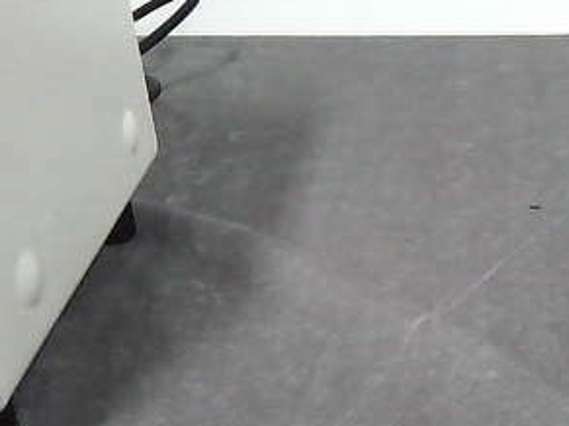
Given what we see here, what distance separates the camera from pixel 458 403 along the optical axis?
30.8 centimetres

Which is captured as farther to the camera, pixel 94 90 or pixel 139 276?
pixel 139 276

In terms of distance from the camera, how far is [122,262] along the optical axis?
416mm

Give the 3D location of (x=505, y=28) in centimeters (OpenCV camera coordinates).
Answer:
(16.9, -14.2, 68.0)

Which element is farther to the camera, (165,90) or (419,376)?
(165,90)

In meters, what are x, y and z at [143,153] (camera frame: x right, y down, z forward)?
(-0.063, -0.026, 0.421)

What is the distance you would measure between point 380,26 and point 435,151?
0.719 feet

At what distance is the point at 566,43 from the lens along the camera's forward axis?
661 mm

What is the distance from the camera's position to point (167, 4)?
67.9cm

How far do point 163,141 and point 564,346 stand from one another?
288 millimetres

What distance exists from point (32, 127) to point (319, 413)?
0.443ft

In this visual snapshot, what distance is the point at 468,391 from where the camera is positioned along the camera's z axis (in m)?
0.31

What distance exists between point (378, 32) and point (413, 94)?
12.9 cm

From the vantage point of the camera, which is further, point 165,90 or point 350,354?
point 165,90

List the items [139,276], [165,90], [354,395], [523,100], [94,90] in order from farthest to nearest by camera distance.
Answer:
[165,90] → [523,100] → [139,276] → [94,90] → [354,395]

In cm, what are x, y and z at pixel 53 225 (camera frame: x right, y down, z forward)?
(-7.8, 0.5, 32.2)

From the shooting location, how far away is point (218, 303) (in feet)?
1.25

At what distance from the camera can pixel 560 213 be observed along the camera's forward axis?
42.8 cm

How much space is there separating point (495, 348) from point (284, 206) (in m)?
0.16

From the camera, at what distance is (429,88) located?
590mm

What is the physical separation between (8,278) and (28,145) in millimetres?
45

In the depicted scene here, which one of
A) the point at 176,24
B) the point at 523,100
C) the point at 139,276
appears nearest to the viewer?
the point at 139,276

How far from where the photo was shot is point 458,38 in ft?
2.26
